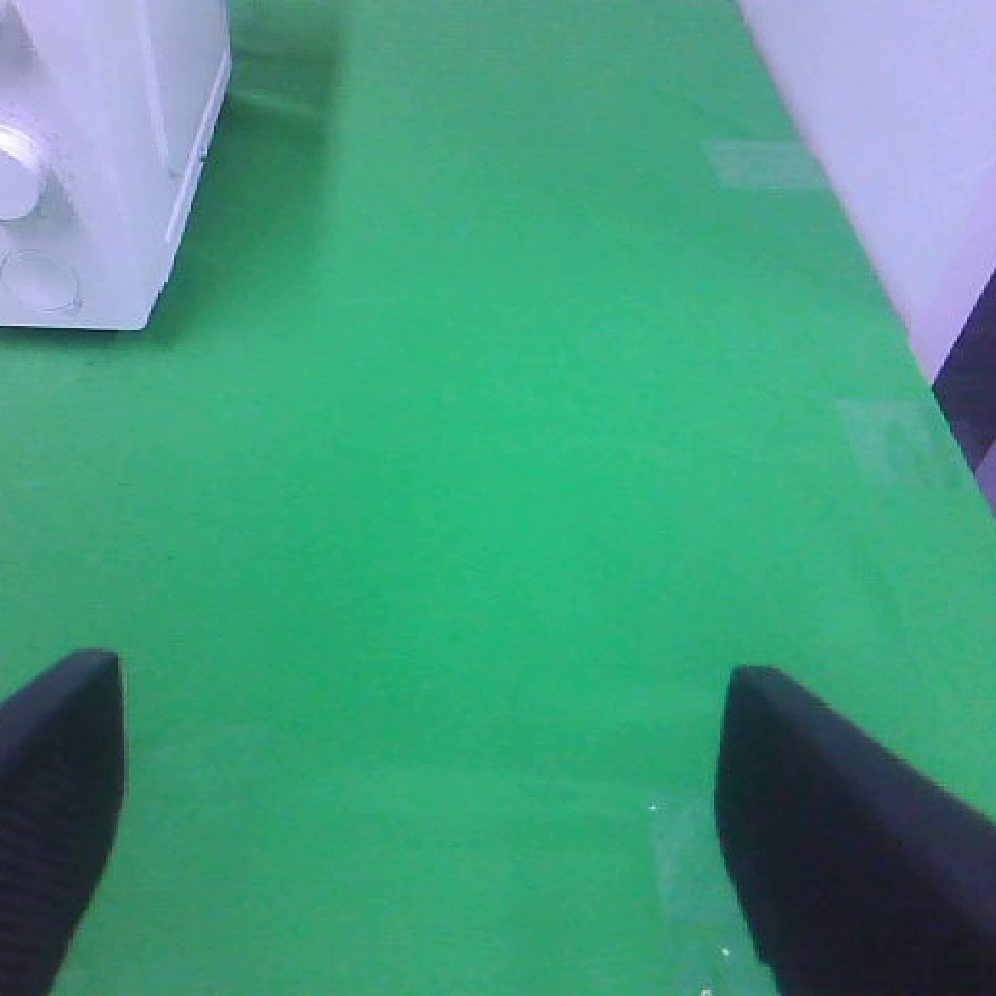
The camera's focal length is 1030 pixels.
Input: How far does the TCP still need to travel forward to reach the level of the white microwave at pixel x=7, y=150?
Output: For the fingertips to be even with the white microwave at pixel x=7, y=150, the arm must advance 0.344 m.
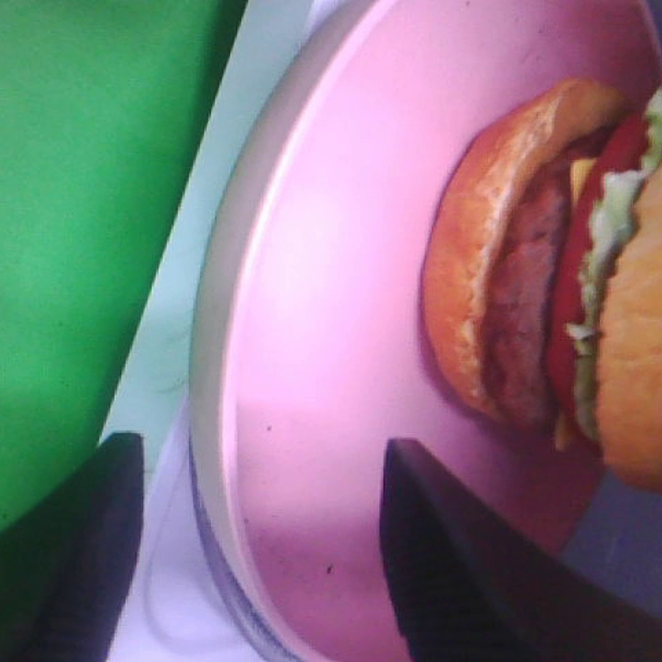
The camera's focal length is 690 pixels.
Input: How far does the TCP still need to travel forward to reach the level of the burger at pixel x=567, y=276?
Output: For the fingertips to be even with the burger at pixel x=567, y=276, the arm must advance 0.081 m.
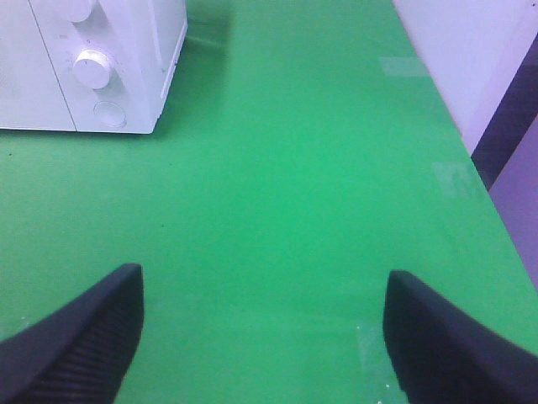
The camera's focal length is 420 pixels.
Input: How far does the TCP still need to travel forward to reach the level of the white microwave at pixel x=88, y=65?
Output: For the fingertips to be even with the white microwave at pixel x=88, y=65, the arm must advance 0.343 m.
